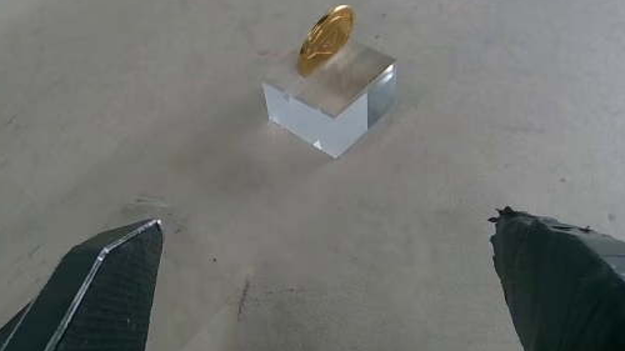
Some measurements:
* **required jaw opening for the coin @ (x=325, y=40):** 0.011 metres
